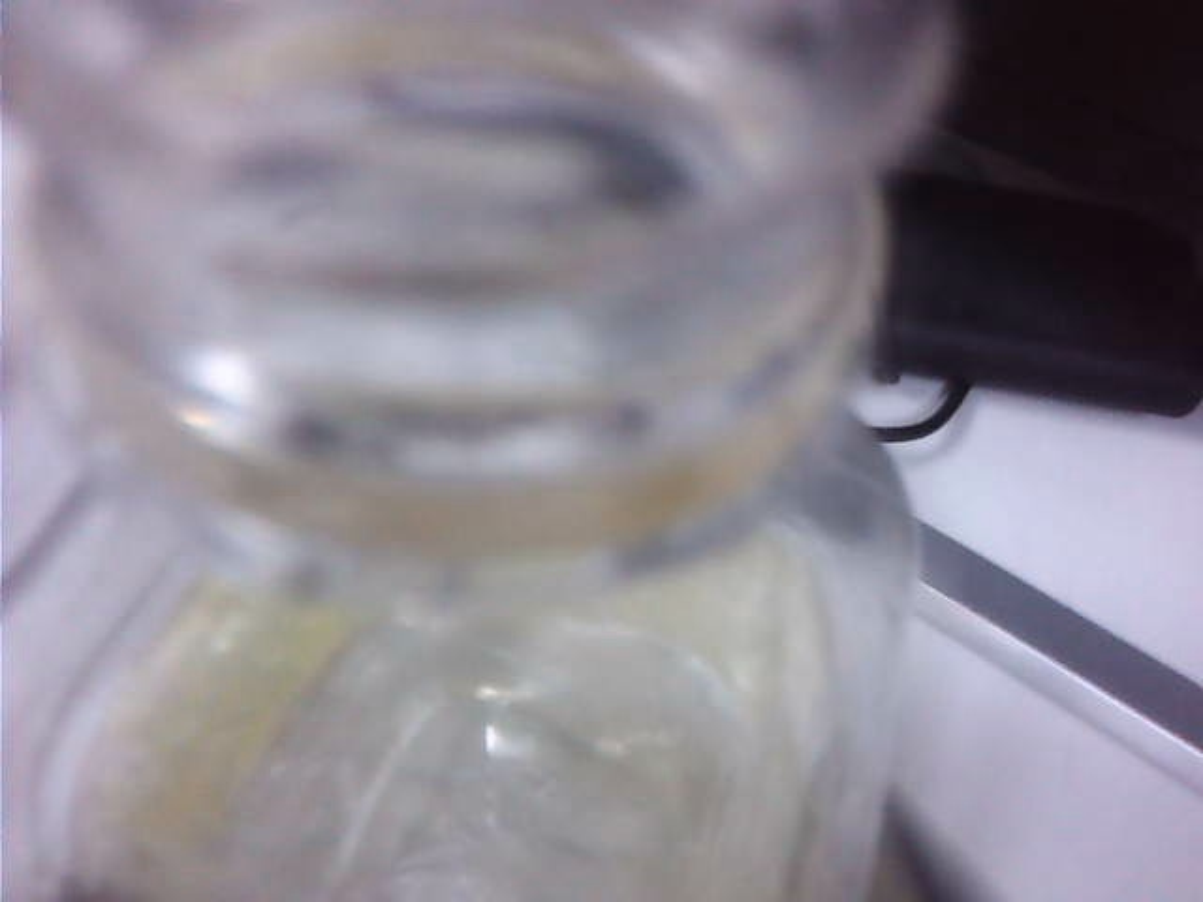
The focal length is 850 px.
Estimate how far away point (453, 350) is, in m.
0.243
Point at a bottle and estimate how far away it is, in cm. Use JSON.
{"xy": [487, 453], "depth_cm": 22.4}
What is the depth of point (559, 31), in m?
0.293
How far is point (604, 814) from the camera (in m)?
0.174
